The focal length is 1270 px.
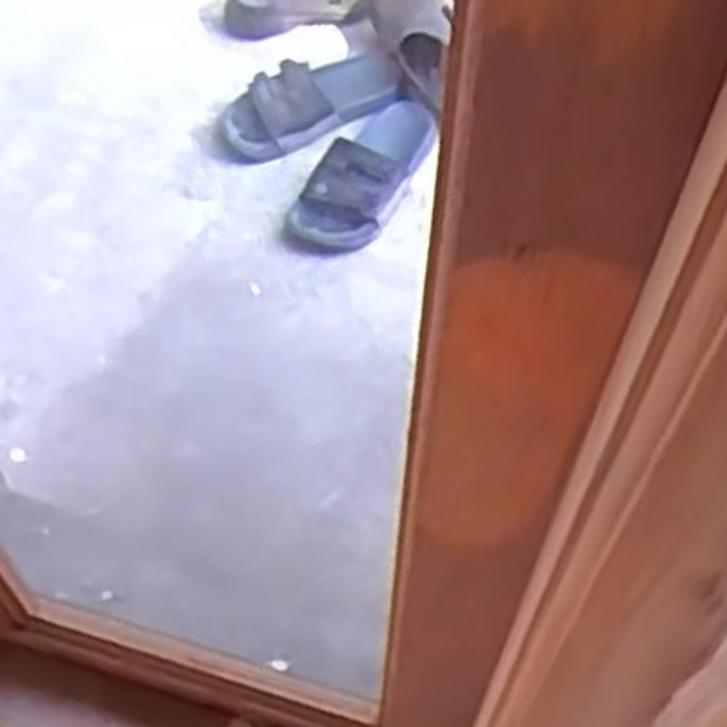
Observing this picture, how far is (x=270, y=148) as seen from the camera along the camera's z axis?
1.66 metres

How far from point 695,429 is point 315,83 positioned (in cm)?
146.6

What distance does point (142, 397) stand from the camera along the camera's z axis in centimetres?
147.9

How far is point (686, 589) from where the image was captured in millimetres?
303

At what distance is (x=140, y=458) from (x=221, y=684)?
0.58 meters

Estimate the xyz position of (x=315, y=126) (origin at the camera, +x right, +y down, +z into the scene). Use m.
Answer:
(-0.062, -0.307, 1.660)

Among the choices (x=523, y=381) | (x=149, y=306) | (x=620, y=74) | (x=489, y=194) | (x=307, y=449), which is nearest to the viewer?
(x=620, y=74)

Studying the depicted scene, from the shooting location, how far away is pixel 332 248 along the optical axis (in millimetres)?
1576

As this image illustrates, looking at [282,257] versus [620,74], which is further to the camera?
[282,257]

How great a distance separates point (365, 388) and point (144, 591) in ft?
1.05

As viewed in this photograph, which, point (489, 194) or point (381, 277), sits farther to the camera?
point (381, 277)

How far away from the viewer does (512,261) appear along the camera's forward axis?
329 millimetres

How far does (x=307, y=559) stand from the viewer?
4.532 feet

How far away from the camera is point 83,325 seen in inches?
63.59

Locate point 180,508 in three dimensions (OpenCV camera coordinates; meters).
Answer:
(-0.204, 0.163, 1.449)

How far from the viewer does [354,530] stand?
136.7 cm

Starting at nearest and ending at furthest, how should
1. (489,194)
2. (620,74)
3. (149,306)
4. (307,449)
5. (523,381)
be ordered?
1. (620,74)
2. (489,194)
3. (523,381)
4. (307,449)
5. (149,306)

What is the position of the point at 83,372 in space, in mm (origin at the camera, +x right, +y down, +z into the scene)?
(-332, 11, 1553)

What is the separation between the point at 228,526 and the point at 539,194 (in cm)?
115.8

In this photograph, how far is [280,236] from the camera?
1603 mm

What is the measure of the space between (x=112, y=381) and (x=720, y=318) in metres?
1.35

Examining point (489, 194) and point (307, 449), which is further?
point (307, 449)

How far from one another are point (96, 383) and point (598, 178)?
1.29 m
